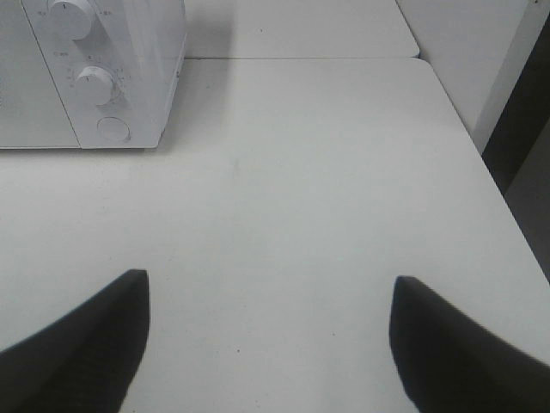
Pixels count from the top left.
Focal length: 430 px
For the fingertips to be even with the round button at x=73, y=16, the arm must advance 29.7 centimeters.
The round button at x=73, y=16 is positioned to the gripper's left.
